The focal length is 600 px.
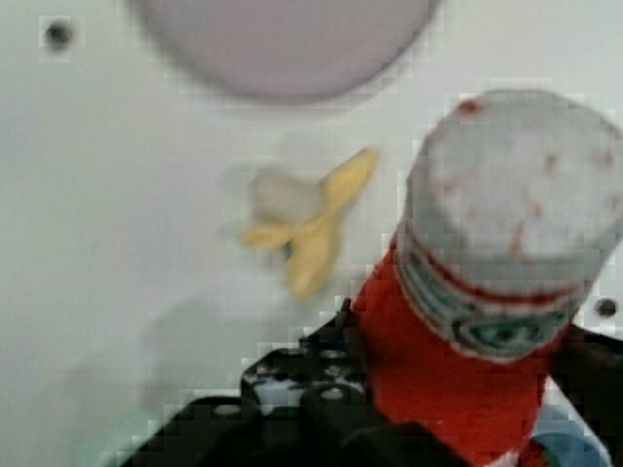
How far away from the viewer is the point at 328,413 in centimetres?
10.4

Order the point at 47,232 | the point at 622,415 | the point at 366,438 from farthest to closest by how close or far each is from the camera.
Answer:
the point at 47,232 → the point at 622,415 → the point at 366,438

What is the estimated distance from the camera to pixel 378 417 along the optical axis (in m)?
0.103

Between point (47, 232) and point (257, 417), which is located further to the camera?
point (47, 232)

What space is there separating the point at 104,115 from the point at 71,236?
9.6 centimetres

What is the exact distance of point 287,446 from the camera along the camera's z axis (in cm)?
10.4

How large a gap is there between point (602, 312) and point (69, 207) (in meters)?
0.409

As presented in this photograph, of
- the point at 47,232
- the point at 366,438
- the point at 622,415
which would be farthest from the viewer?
the point at 47,232

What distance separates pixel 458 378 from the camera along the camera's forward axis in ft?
0.459

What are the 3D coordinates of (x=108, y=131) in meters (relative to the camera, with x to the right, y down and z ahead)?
(-0.156, -0.078, 0.468)

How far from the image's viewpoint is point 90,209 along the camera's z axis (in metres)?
0.469

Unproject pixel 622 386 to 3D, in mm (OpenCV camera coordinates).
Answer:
(66, 33, 127)

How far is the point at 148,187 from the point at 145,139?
0.037 metres

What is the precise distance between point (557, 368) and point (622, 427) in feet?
0.091

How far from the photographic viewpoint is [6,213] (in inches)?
18.48

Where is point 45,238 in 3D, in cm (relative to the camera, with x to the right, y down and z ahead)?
(-20.3, 0.4, 46.9)

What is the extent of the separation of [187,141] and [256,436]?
387mm

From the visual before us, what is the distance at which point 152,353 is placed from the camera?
1.482 feet

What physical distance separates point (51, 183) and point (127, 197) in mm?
59

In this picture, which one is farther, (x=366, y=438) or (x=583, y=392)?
(x=583, y=392)

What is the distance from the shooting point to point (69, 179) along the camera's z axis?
46.8cm

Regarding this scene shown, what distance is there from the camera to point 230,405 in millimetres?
105
